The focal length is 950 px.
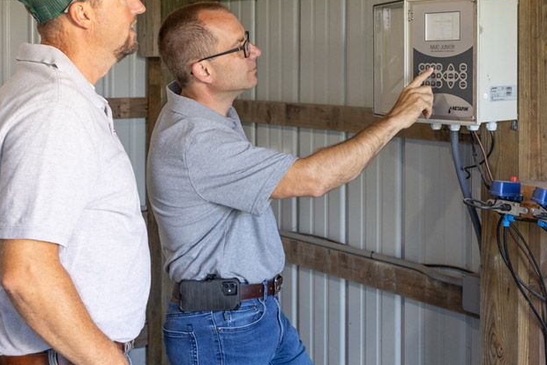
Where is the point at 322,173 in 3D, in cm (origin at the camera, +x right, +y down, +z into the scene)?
(13, -2, 243)

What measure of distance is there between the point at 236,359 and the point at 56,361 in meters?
0.83

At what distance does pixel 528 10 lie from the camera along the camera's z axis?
8.07ft

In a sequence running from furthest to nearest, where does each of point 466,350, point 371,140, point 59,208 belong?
point 466,350
point 371,140
point 59,208

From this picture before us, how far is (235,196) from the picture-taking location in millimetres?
2533

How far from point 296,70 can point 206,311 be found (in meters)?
1.52

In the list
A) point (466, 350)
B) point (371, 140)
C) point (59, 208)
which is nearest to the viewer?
point (59, 208)

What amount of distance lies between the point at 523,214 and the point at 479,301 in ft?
1.83

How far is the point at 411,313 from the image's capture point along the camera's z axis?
10.8 feet

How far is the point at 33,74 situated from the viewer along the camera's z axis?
77.3 inches

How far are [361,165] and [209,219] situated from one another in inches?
18.9

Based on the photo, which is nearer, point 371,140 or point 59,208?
point 59,208

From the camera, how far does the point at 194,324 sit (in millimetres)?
2666

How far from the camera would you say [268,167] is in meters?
2.49

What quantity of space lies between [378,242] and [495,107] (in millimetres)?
1185

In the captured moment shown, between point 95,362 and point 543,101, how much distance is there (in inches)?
54.3

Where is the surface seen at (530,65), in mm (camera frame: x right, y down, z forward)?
(690, -316, 2486)

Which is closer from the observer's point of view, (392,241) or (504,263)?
(504,263)

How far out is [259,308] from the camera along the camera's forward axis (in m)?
2.72

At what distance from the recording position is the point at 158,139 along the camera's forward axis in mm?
2707

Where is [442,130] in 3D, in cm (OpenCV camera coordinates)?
(54, -17, 302)

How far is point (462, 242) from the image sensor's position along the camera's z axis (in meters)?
3.06
